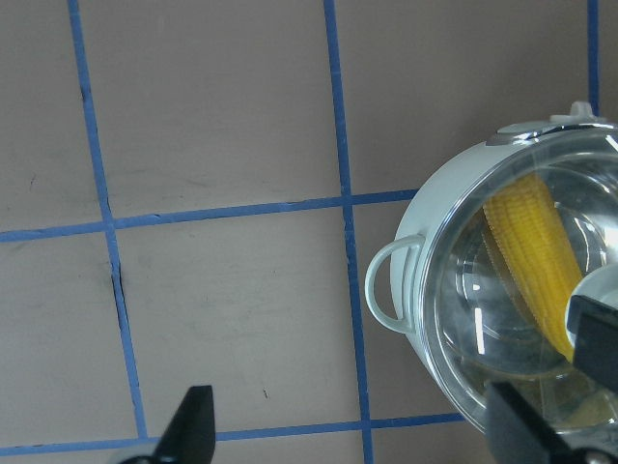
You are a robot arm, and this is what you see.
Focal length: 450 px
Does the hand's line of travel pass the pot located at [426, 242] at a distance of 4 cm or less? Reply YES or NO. NO
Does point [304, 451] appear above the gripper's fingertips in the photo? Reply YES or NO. NO
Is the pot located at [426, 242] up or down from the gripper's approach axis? up
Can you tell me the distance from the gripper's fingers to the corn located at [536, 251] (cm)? around 25.4 cm
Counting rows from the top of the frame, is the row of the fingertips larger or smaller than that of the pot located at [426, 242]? larger
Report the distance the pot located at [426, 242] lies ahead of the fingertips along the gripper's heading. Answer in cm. around 16.8 cm
